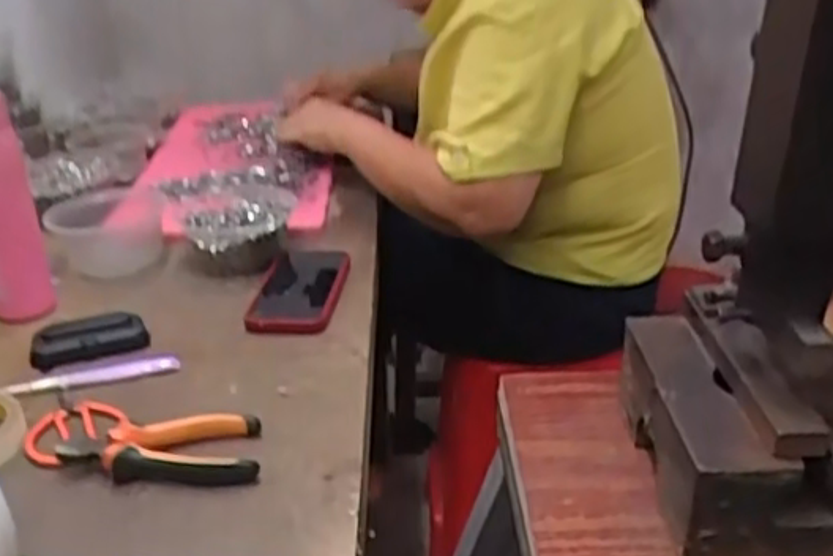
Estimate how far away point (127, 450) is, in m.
0.692
